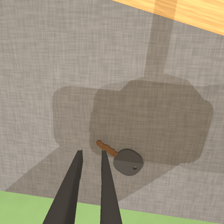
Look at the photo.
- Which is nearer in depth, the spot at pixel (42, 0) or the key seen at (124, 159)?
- The spot at pixel (42, 0) is closer.
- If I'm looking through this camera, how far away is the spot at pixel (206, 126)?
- Roughly 146 mm.
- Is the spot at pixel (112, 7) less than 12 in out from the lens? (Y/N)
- Y.
